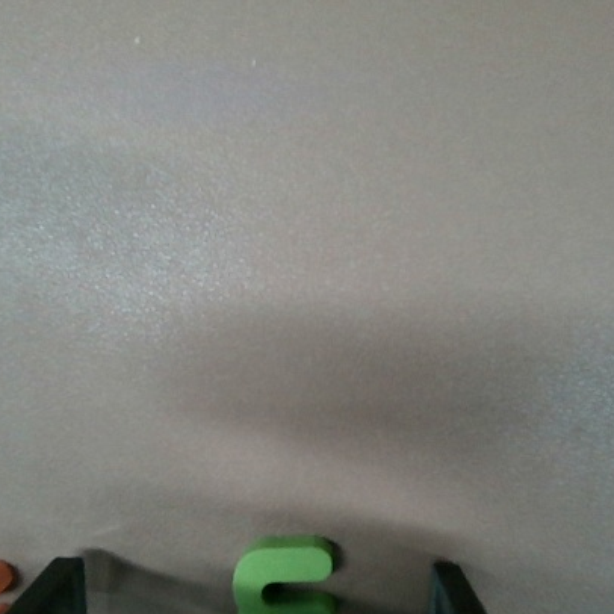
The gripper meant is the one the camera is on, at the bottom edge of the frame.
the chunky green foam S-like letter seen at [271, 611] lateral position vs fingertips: right by 0.5 centimetres
